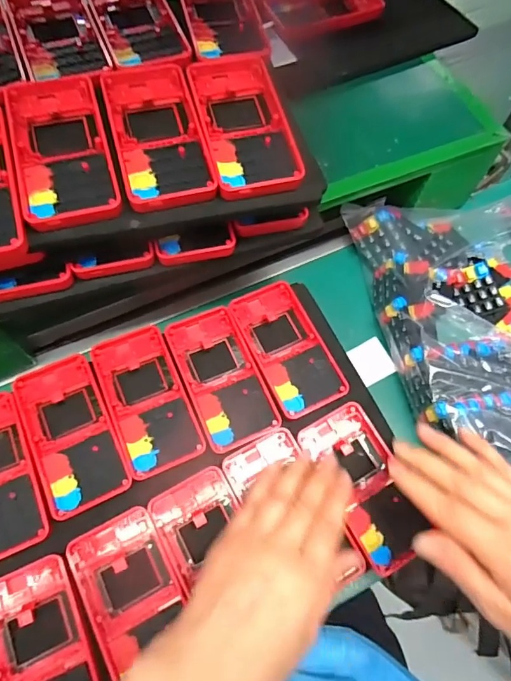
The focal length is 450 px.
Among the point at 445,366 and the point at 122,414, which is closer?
the point at 122,414

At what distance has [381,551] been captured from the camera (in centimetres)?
34.1

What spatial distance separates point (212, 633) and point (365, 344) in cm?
29.6

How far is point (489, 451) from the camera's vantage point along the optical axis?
1.077 ft

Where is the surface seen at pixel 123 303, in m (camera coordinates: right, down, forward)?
(-0.137, -0.039, 0.472)

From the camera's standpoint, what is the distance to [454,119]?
45.4 cm

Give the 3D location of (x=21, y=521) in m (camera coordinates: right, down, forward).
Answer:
(-0.172, 0.133, 0.334)

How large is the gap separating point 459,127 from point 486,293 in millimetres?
168

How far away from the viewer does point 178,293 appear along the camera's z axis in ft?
1.62

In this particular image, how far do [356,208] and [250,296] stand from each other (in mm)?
162

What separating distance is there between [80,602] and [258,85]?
1.324ft

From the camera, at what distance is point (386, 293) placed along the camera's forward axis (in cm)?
45.4

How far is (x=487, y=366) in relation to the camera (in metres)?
0.41

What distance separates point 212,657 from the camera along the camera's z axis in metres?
0.24

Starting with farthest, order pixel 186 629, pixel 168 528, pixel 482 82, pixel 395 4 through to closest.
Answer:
pixel 482 82, pixel 395 4, pixel 168 528, pixel 186 629

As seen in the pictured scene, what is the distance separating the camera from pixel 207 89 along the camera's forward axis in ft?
1.16

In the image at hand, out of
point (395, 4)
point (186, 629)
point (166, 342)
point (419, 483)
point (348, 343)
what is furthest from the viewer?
point (395, 4)

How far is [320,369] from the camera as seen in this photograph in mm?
394

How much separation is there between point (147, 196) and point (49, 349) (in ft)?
0.69

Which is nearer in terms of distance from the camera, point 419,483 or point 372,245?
point 419,483

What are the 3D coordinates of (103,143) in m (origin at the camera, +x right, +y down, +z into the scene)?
(-0.106, -0.137, 0.317)

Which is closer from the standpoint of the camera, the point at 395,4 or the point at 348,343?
the point at 348,343

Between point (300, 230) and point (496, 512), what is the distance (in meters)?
0.25
